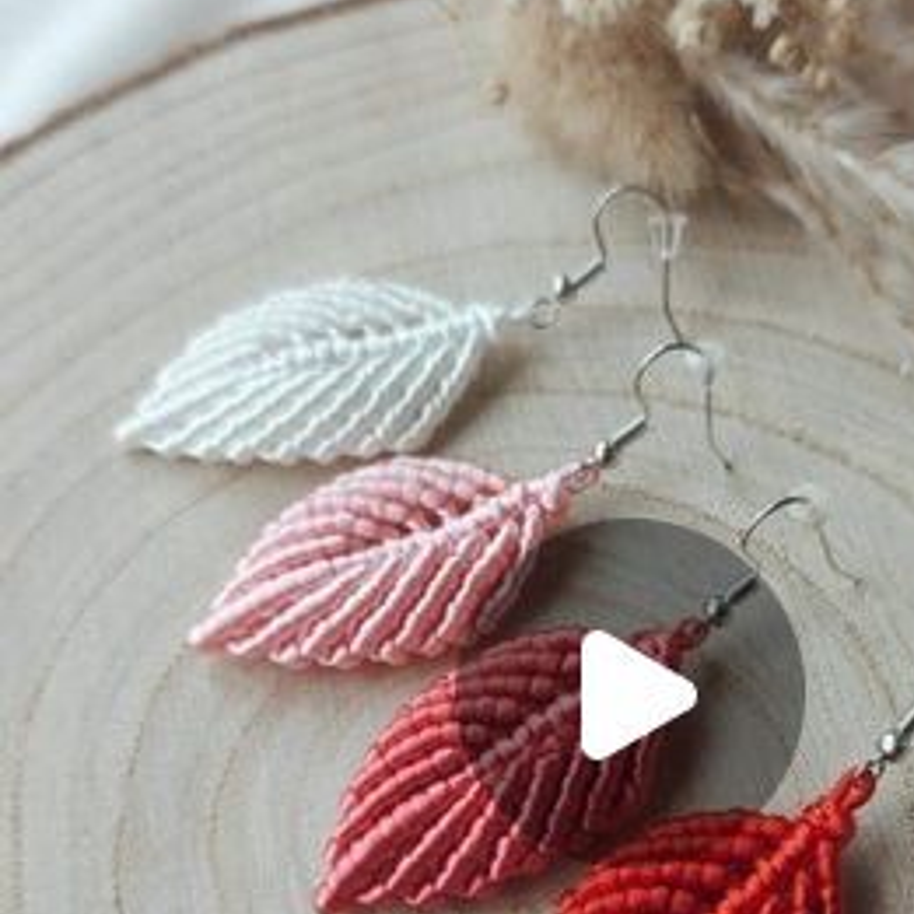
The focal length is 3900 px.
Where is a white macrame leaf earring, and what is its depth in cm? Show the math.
Position in the image: (341, 369)
Edge pixels: (124, 439), (677, 229)
Size in pixels = √((677 − 124)² + (439 − 229)²) = 592 px
Real size ≈ 5.4 cm
Depth = focal length × real size / size in pixels = 3900 × 5.4 / 592 = 35.6 cm
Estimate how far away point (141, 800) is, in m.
0.33
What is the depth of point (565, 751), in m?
0.33
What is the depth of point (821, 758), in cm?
33.4
